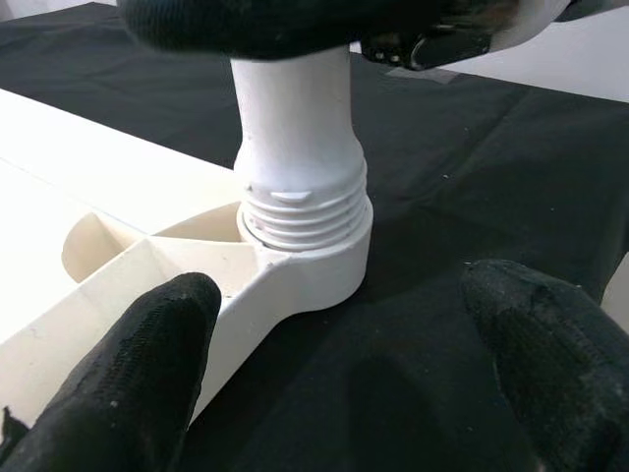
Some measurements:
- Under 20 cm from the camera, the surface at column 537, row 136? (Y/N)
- N
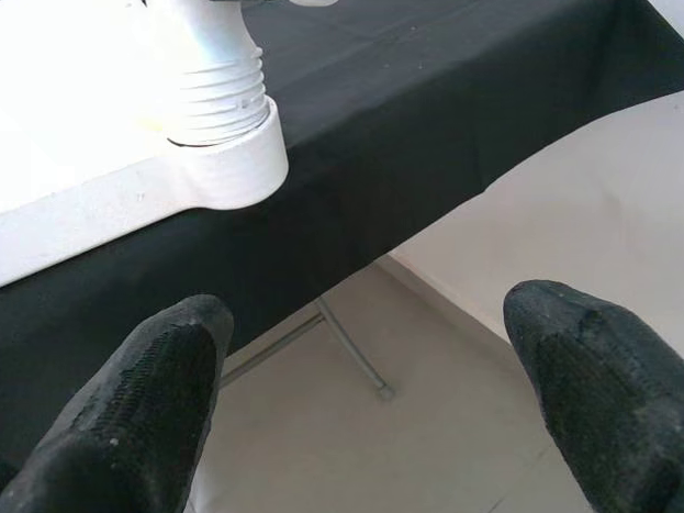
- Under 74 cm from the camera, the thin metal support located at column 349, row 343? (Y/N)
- N
